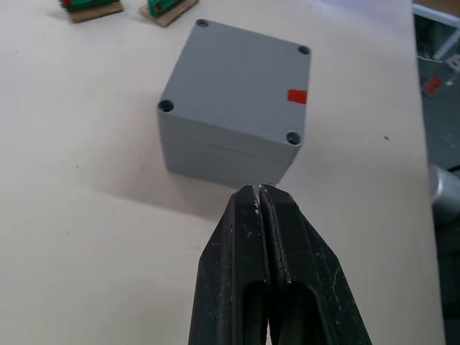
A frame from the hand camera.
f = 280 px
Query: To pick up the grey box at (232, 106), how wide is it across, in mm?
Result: It's about 70 mm across.
